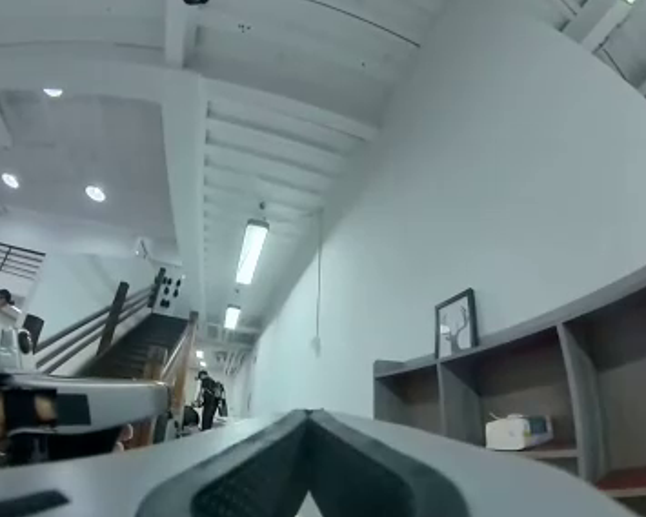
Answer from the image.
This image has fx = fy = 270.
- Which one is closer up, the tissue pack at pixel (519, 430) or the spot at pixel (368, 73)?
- the tissue pack at pixel (519, 430)
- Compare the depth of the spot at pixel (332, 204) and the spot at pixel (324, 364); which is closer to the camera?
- the spot at pixel (324, 364)
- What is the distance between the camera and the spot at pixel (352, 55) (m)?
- 1.40 m
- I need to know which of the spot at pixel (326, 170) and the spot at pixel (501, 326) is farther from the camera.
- the spot at pixel (326, 170)
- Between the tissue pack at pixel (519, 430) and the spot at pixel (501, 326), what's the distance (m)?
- 0.28 m
